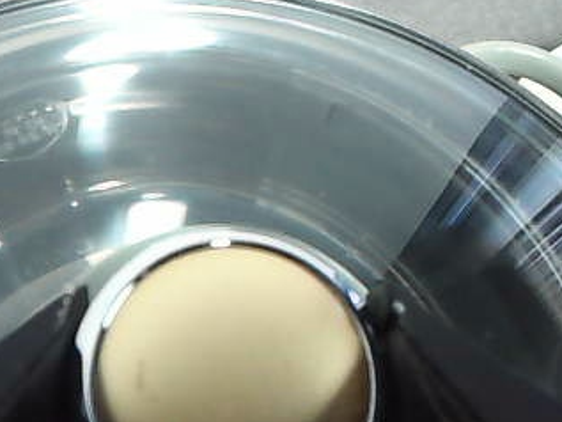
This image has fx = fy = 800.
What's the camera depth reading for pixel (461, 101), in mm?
Pixel (461, 101) lies at roughly 214 mm from the camera.

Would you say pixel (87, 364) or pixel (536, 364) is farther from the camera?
From the camera's viewpoint, the farther of pixel (87, 364) and pixel (536, 364) is pixel (536, 364).

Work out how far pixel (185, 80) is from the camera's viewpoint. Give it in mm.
From where the picture was taken, pixel (185, 80) is about 219 mm away.

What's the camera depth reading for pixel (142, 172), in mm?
The range from the camera to pixel (142, 172) is 226 mm.

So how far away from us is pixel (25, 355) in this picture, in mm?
As far as I can tell, pixel (25, 355) is 104 mm from the camera.

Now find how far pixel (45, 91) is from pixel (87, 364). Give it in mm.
The direct distance between pixel (87, 364) and pixel (45, 91) works out to 117 mm.

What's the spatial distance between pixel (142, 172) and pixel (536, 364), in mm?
The segment joining pixel (142, 172) and pixel (536, 364) has a length of 114 mm.

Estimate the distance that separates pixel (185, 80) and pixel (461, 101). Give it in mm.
Pixel (185, 80) and pixel (461, 101) sit about 74 mm from each other.

